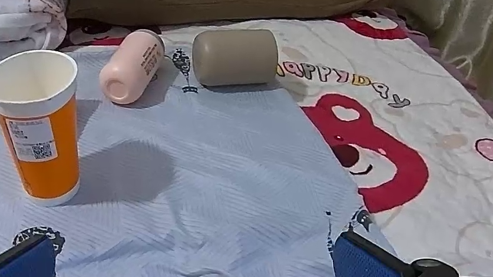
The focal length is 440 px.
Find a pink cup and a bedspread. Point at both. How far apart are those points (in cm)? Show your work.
Pink cup: pixel (133, 65), depth ≈ 54.4 cm
Bedspread: pixel (463, 142), depth ≈ 58.0 cm
Gap in the image plane ≈ 49.9 cm
Depth gap = 58.0 − 54.4 = 3.6 cm
Total distance = √(gap in the image plane² + depth gap²) = √(49.9² + 3.6²) = 50.0 cm
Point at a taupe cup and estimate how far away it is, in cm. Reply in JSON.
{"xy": [236, 56], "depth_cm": 56.9}
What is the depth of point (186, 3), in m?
0.762
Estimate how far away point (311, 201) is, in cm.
44.1
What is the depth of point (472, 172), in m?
0.526
